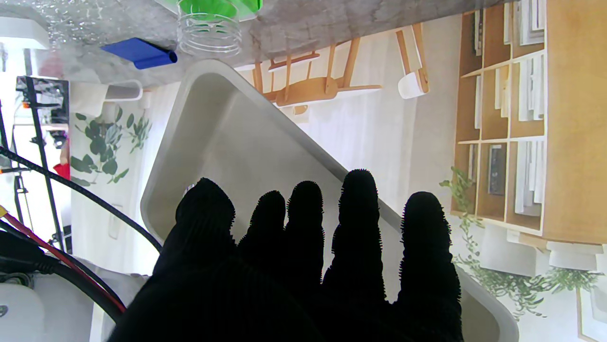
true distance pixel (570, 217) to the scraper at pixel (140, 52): 31.7 inches.
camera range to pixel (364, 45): 21.0 inches.
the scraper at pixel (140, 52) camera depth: 22.0 inches.
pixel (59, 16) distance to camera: 15.7 inches.
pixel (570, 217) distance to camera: 13.3 inches.
